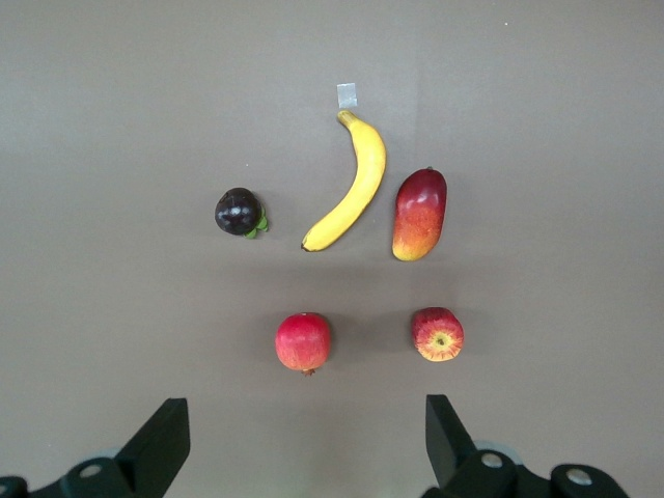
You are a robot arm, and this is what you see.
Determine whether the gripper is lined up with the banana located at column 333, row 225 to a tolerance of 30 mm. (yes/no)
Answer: no
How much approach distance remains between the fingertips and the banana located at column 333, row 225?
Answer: The banana located at column 333, row 225 is 37.0 cm ahead.
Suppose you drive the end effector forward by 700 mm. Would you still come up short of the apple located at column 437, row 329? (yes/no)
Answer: no
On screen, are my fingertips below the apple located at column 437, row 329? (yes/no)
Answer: Yes.
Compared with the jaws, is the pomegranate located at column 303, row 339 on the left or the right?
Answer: My answer: left.
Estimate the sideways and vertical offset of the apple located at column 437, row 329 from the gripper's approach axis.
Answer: Move 14.2 cm right and 6.7 cm down.
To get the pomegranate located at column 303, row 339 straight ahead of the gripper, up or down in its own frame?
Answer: It's down in the gripper's frame.
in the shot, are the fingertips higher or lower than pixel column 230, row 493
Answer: In the shot, the fingertips appear higher than pixel column 230, row 493.
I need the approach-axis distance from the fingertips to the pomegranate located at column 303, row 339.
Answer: Something like 35.9 cm.
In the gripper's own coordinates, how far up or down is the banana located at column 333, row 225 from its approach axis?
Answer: Go 6.7 cm up.
